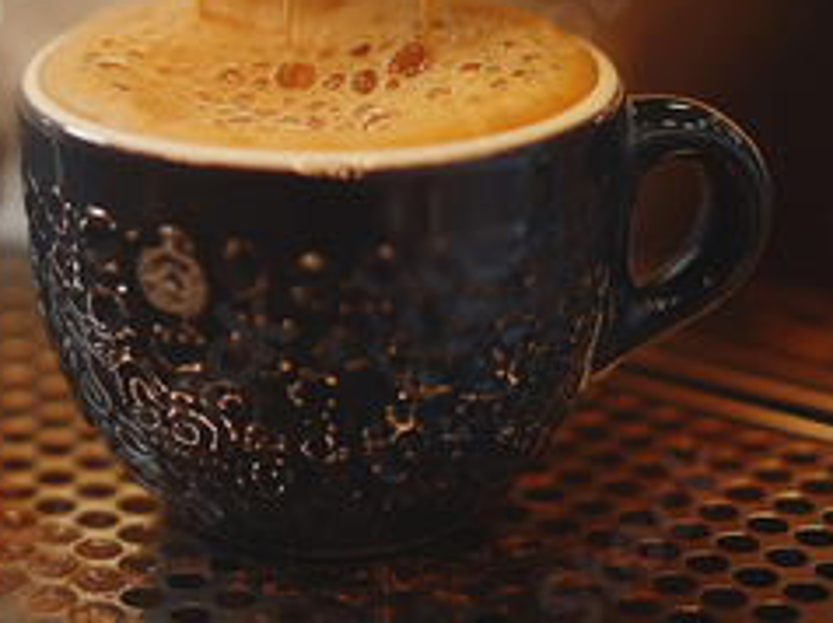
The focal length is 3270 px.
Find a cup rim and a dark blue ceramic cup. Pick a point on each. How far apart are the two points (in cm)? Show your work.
Cup rim: pixel (323, 162), depth: about 42.3 cm
Dark blue ceramic cup: pixel (365, 302), depth: about 42.7 cm
Gap in the image plane: about 1.9 cm
Depth gap = 42.7 - 42.3 = 0.4 cm
Total distance = sqrt(gap in the image plane^2 + depth gap^2) = sqrt(1.9^2 + 0.4^2) = 1.9 cm
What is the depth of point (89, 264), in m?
0.444
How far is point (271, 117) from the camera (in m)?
0.442
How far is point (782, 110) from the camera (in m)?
0.529
